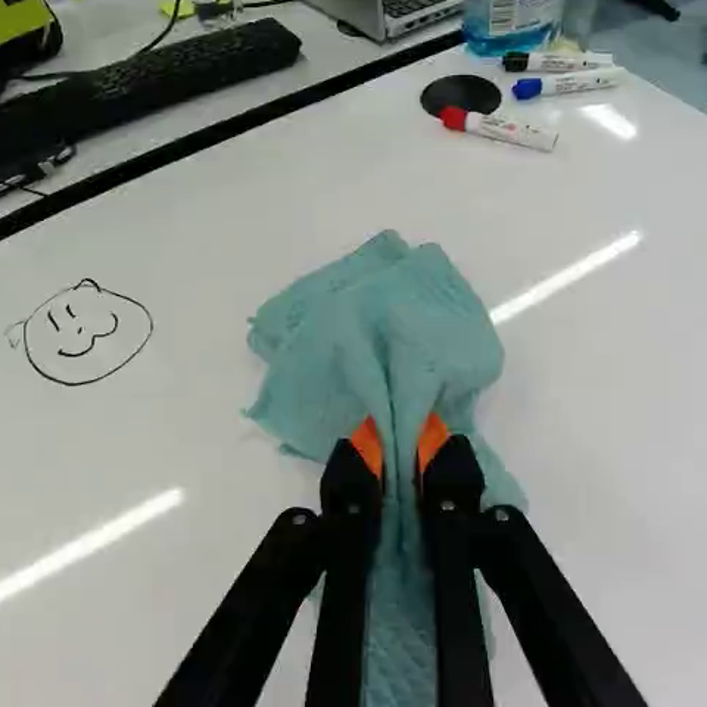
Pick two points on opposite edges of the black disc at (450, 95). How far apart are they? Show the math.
Real size ~ 8.7 cm
Endpoints: (421, 96), (499, 94)
Size in pixels = sqrt((499 - 421)**2 + (96 - 94)**2) = 78 px
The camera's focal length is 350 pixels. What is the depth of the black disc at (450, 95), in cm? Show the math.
Distance from the camera = focal length * real size / size in pixels = 350 * 8.7 / 78 = 39.0 cm
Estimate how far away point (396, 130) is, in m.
0.375
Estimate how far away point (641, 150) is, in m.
0.338
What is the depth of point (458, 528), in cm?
11.8
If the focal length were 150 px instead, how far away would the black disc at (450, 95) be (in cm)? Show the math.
Distance from the camera = focal length * real size / size in pixels = 150 * 8.7 / 78 = 16.7 cm
